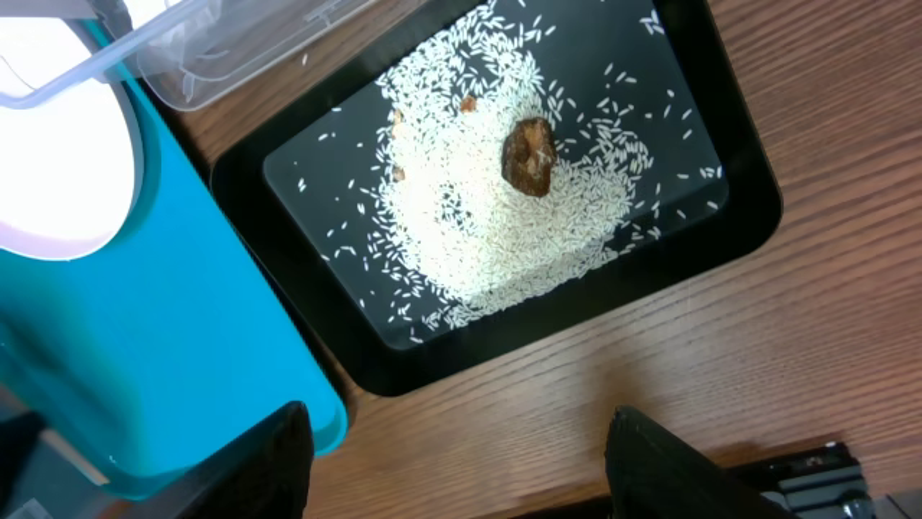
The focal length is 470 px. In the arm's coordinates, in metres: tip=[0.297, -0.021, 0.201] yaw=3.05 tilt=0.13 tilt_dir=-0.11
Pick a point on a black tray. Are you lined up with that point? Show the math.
Black tray: at (392, 366)
Where the gripper would land: (503, 181)
Offset right in the picture ~ -0.073 m
Offset up in the picture ~ -0.140 m
Picture right, in the arm's axes = (cos(yaw), sin(yaw)) = (cos(3.05), sin(3.05)) = (-0.996, 0.091)
Picture up, in the arm's axes = (-sin(yaw), cos(yaw)) = (-0.091, -0.996)
Move = offset right * picture right + offset up * picture up = -0.073 * (-0.996, 0.091) + (-0.140) * (-0.091, -0.996) = (0.085, 0.133) m
Target = tip + move = (0.297, -0.021) + (0.085, 0.133) = (0.382, 0.112) m
Length of the move = sqrt(0.085**2 + 0.133**2) = 0.158 m
Lined up (within 0.02 m)? 0.158 >= 0.02, so no
